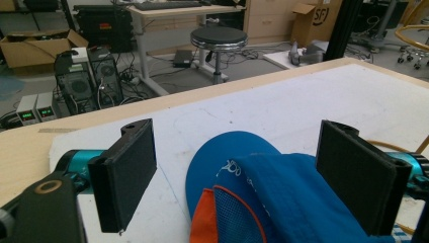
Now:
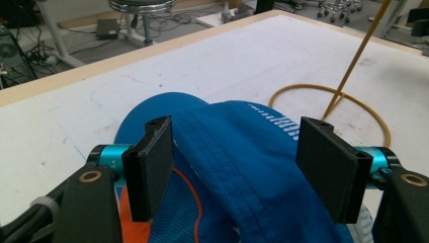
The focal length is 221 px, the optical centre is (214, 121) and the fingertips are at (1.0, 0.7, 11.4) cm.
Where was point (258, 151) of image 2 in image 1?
[322, 206]
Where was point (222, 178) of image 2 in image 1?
[291, 222]
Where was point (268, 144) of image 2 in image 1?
[333, 201]
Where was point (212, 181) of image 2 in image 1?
[283, 223]
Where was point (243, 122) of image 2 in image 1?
[310, 176]
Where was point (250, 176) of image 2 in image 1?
[316, 226]
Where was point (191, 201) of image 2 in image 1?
[257, 235]
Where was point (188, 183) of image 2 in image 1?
[256, 218]
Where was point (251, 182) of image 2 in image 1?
[316, 231]
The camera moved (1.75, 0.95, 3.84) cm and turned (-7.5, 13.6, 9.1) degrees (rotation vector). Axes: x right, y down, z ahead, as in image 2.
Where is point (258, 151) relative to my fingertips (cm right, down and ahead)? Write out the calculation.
Same point in image 1: (322, 206)
Lens distortion: small, but the parallax is too slight for a reliable depth
Depth ≈ 13.4 cm
Right of the camera = (x - centre x) × depth / focal length = (258 - 214) × 13.4 / 221 = 2.7 cm
Down from the camera = (y - centre y) × depth / focal length = (151 - 121) × 13.4 / 221 = 1.8 cm
Offset = (right, down, depth) - fingertips = (2.7, 1.8, 13.4) - (1.0, 0.7, 11.4) = (1.7, 1.1, 2.0) cm
Between the fingers? no
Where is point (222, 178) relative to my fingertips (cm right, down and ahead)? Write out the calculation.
Same point in image 1: (291, 222)
Lens distortion: small
With the camera's turn undone = (291, 222) rotated by (7.5, -13.6, -9.1) degrees = (245, 176)
Disparity in x = 245 - 222 = 23 px
Pixels from centre = 245 - 214 = 31 px
Depth = (focal length × move right - pixels from centre × move ahead) / disparity = (221 × 1.75 - 31 × 3.84) / 23 = (386.75 - 119.04) / 23 = 267.71 / 23 = 11.6 cm
Right of the camera = (x - centre x) × depth / focal length = (222 - 214) × 11.6 / 221 = 0.4 cm
Down from the camera = (y - centre y) × depth / focal length = (178 - 121) × 11.6 / 221 = 3.0 cm
Offset = (right, down, depth) - fingertips = (0.4, 3.0, 11.6) - (1.0, 0.7, 11.4) = (-0.6, 2.3, 0.2) cm
Between the fingers? no
